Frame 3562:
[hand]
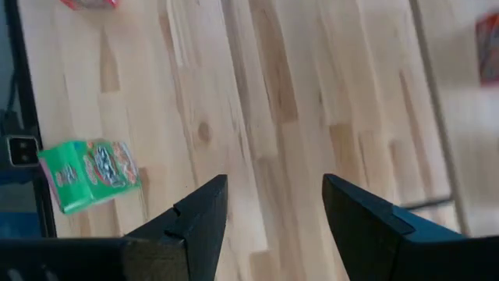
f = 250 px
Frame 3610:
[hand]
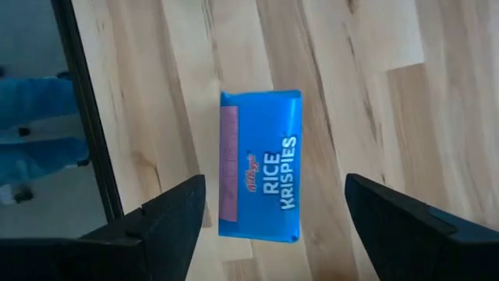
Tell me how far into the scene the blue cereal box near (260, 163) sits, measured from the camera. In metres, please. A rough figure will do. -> 0.12
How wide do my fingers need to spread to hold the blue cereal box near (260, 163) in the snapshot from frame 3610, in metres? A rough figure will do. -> 0.04
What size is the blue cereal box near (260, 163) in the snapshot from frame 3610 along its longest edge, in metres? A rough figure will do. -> 0.07
